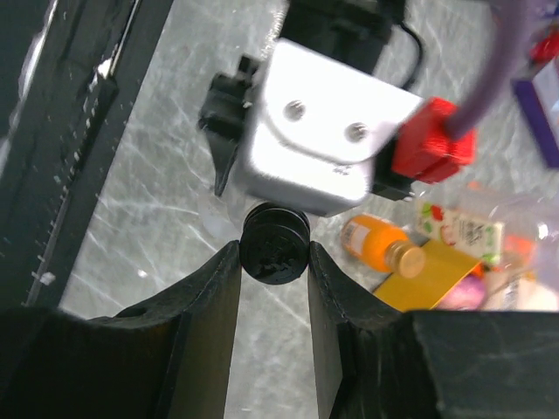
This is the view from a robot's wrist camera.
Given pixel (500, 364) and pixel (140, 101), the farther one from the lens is pixel (140, 101).
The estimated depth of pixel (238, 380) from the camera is 49.4 centimeters.
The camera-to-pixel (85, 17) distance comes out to 34.9 centimeters.
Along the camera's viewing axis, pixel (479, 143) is 54.8 centimeters out.
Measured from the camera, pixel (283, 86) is 9.9 centimeters away.
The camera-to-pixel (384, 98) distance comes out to 10.8 centimeters.
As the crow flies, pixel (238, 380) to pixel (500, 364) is 52.7 centimeters.
